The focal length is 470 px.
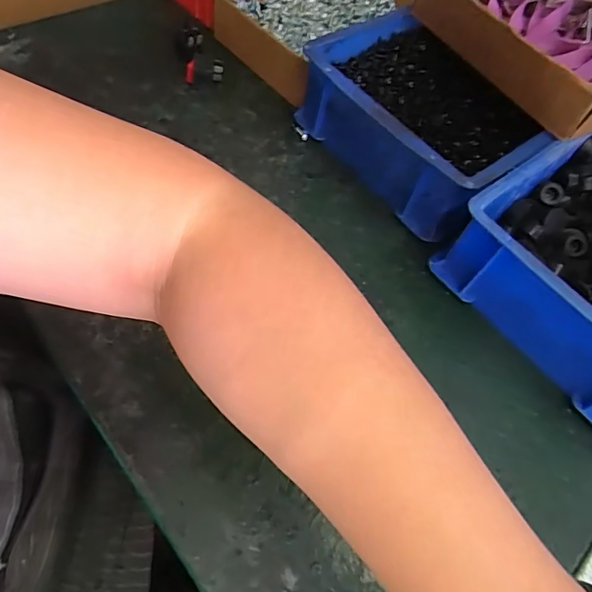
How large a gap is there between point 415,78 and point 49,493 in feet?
1.653

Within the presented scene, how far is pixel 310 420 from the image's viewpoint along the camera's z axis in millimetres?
166

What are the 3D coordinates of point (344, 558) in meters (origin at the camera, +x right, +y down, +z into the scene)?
(0.029, 0.157, 0.297)

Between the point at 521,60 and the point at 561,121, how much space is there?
59 millimetres

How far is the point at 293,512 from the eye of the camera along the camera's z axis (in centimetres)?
30.1

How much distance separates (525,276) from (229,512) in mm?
252

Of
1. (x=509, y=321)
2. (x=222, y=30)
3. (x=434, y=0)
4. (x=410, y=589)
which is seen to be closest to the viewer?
(x=410, y=589)

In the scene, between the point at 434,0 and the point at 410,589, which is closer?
the point at 410,589

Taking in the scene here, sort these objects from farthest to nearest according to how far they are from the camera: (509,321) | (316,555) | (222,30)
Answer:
(222,30) > (509,321) > (316,555)

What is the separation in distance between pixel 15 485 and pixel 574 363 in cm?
40.3

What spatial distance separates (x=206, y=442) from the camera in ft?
1.027

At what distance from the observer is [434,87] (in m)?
0.470

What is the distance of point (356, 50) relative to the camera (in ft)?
1.477

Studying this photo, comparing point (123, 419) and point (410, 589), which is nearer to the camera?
point (410, 589)

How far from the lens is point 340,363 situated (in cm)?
16.5

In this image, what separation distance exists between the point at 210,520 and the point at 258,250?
19.8 cm

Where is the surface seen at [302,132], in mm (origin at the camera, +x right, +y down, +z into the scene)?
(7, -166, 465)

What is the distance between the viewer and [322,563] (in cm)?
29.2

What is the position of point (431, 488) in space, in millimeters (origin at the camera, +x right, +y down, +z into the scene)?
(42, 60, 154)

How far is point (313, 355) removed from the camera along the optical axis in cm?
16.5

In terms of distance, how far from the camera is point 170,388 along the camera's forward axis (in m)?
0.325

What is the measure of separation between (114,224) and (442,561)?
0.149m

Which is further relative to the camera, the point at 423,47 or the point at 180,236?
the point at 423,47
